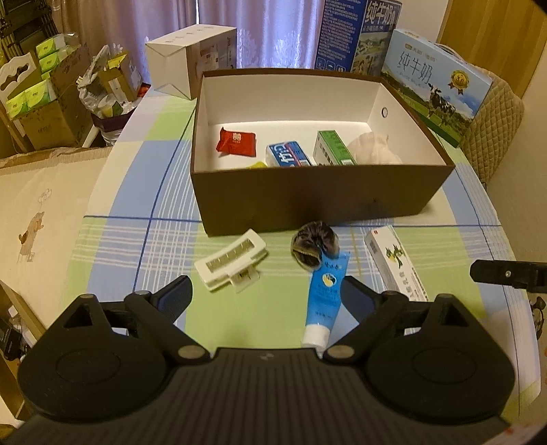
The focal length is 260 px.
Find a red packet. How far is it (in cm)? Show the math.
Position in the image: (236, 140)
Opposite edges: (219, 140), (255, 146)
Size in the image = √((255 − 219)² + (146 − 140)²) = 36 px
True size ≈ 6.1 cm
Distance from the camera = focal length × true size / size in the image = 260 × 6.1 / 36 = 44.1 cm
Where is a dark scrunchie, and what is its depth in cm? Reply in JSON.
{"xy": [313, 245], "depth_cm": 29.5}
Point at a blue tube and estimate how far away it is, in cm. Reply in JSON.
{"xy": [326, 294], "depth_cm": 28.8}
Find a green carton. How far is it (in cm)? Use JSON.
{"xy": [333, 147], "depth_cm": 36.4}
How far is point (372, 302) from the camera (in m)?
0.099
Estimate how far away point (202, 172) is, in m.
0.236
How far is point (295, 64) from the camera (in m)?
1.331
